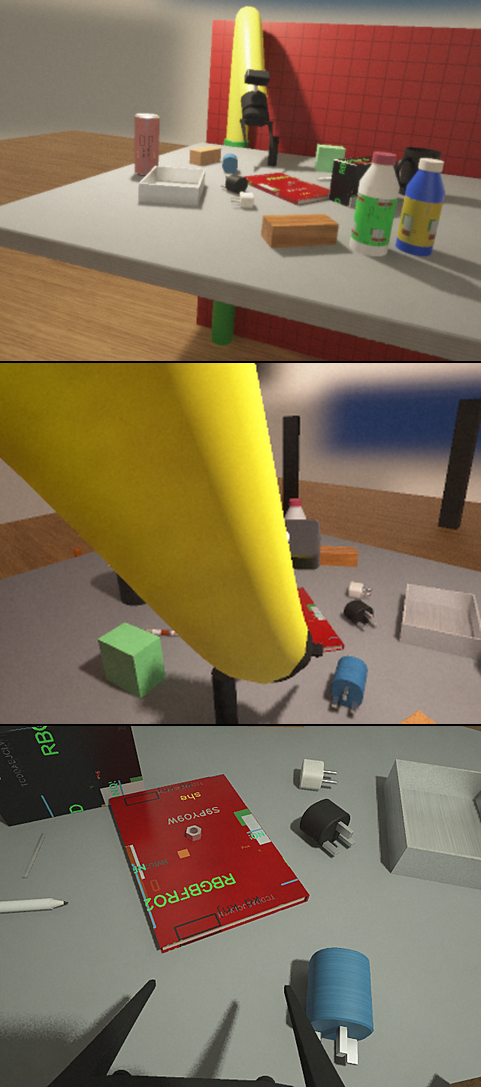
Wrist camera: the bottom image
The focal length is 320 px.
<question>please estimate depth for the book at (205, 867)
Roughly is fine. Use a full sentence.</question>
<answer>The camera sees the book at (205, 867) at a depth of 28 cm.</answer>
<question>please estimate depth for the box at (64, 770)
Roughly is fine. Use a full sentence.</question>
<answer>The camera sees the box at (64, 770) at a depth of 30 cm.</answer>
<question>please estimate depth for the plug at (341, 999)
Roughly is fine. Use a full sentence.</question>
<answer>The camera sees the plug at (341, 999) at a depth of 19 cm.</answer>
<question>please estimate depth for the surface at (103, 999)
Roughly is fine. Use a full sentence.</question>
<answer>The camera sees the surface at (103, 999) at a depth of 22 cm.</answer>
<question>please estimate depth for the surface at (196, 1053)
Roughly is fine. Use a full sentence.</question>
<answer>The camera sees the surface at (196, 1053) at a depth of 20 cm.</answer>
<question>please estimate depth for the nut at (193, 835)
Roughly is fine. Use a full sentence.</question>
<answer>The camera sees the nut at (193, 835) at a depth of 30 cm.</answer>
